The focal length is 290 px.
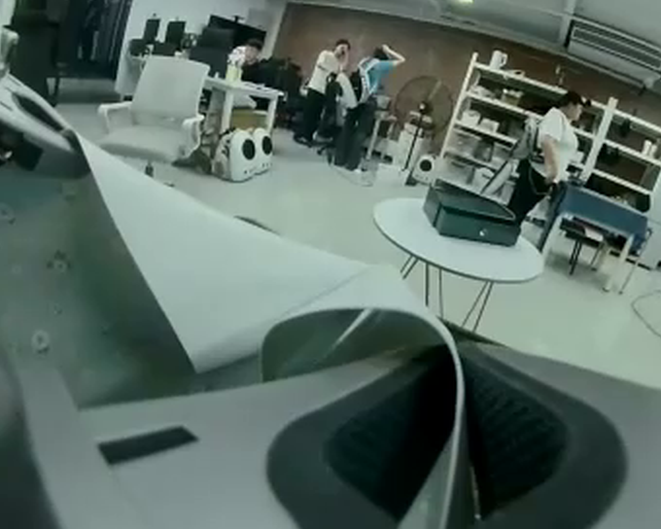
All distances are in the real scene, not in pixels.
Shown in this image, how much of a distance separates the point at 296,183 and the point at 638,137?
171.02 inches

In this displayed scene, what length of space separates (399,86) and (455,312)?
13.697ft

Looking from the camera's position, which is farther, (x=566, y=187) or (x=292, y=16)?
(x=292, y=16)

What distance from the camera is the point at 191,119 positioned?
1.593m

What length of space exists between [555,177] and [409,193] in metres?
1.864

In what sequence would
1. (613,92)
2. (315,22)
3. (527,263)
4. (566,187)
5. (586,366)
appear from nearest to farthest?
(527,263) < (586,366) < (566,187) < (613,92) < (315,22)

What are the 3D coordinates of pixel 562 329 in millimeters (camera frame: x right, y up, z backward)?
(1375, -488, -1457)

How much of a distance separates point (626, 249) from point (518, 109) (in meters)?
2.275

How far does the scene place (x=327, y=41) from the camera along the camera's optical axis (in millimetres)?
4737

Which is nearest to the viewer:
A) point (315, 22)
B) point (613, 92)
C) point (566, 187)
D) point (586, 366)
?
point (586, 366)

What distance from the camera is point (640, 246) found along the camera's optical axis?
1528 millimetres

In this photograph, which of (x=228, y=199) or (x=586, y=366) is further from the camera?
(x=228, y=199)

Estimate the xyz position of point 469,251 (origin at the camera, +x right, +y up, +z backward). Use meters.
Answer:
(0.315, 0.021, -0.631)

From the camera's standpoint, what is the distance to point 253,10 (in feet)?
15.316

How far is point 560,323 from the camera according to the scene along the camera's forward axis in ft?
4.940

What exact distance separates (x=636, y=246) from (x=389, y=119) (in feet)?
13.298

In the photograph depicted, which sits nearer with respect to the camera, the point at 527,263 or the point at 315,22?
the point at 527,263

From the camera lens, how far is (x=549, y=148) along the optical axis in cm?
165.9

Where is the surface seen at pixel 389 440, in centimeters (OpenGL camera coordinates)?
(1.6, -5.9, -9.5)

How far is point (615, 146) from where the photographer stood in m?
2.201

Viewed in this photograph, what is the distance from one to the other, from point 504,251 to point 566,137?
2.002m

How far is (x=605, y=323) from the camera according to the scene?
1494 mm

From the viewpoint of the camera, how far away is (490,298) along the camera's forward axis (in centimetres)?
172.2
